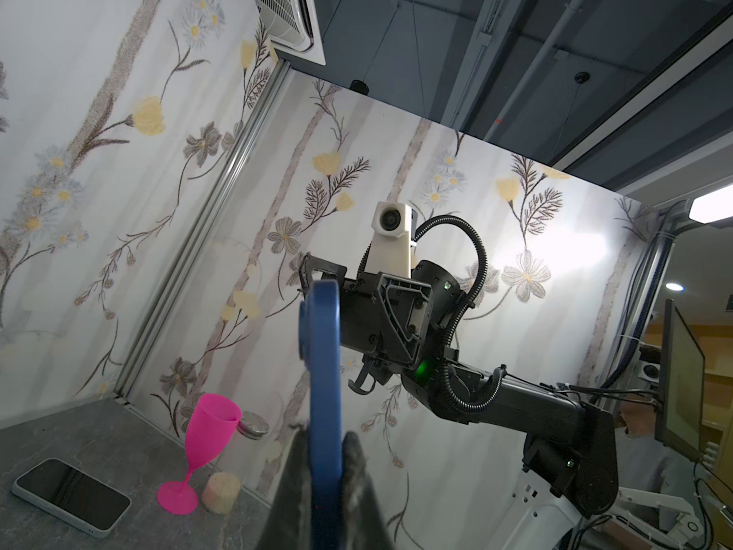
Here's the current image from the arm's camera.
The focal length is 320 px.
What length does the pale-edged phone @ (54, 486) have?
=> around 15.0cm
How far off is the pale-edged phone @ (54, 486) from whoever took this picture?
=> around 47.5cm
